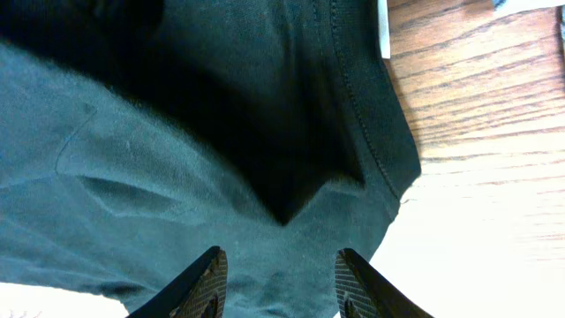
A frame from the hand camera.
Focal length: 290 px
alignment move for the cloth @ (205, 132)? Give it in cm. Tell me briefly.
Answer:
About 4.0 cm left and 2.0 cm up.
